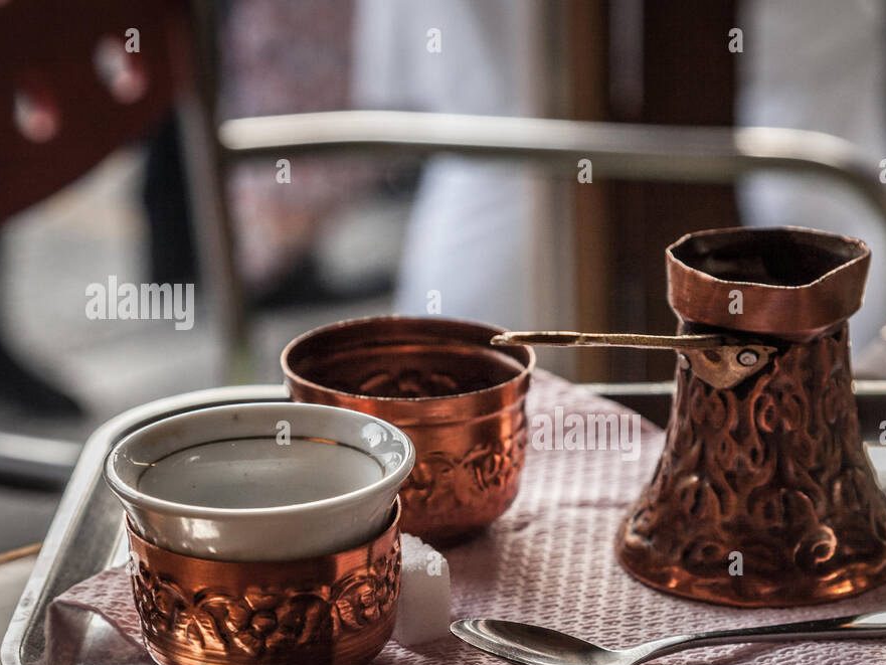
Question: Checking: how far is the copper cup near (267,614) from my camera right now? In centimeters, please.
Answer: approximately 46.7 cm

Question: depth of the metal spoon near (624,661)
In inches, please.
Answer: approximately 19.7 in

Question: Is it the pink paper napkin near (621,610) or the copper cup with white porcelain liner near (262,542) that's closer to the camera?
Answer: the copper cup with white porcelain liner

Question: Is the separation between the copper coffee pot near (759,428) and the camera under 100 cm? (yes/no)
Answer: yes

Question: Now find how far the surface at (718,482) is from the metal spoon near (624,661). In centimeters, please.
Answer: approximately 6.2 cm

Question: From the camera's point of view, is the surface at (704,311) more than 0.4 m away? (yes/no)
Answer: yes

